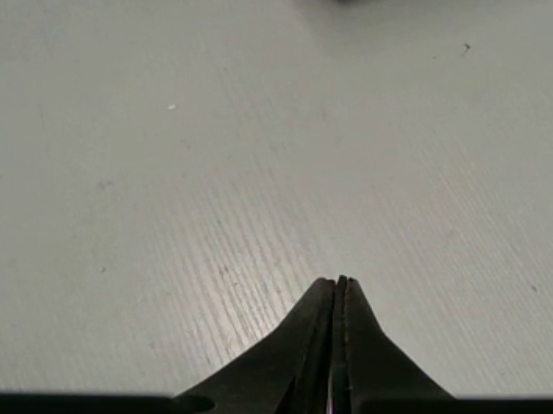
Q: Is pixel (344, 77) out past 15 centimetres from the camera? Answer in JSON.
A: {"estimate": true}
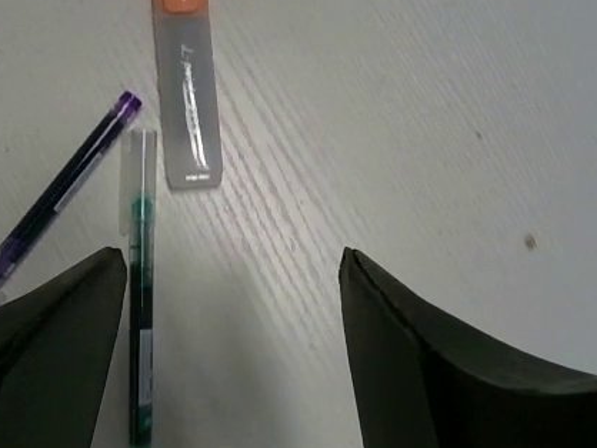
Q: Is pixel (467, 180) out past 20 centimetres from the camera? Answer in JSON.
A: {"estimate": true}
